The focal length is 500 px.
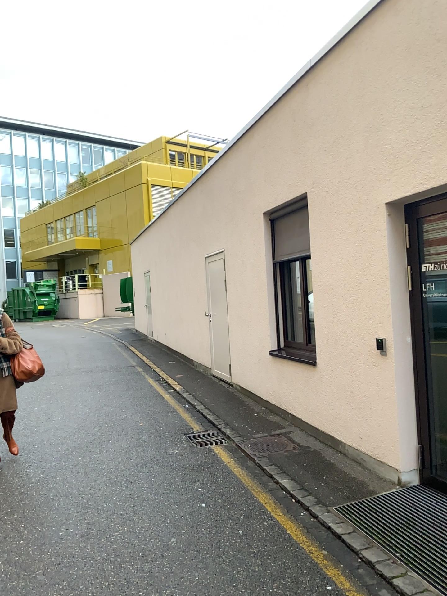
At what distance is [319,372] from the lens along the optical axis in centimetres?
497

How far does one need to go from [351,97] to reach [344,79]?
0.74 ft

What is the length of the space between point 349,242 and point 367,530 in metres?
2.25

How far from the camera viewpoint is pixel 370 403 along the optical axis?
4094mm

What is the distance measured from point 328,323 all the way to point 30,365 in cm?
284

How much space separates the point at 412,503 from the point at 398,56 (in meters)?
3.19

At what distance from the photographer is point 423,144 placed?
331 cm

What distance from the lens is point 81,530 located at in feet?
10.9

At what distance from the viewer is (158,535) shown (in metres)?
3.25

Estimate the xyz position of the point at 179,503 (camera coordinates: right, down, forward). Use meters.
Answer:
(-0.32, 1.58, 3.71)

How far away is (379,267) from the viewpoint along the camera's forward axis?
3867 mm

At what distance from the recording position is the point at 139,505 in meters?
3.68

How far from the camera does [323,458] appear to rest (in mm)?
4574

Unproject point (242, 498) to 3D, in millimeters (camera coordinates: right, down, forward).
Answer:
(149, 1572, 3771)

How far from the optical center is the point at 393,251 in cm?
375

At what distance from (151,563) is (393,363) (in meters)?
2.23

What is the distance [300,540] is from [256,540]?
0.93 ft

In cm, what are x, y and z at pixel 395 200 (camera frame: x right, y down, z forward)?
(126, -66, 360)
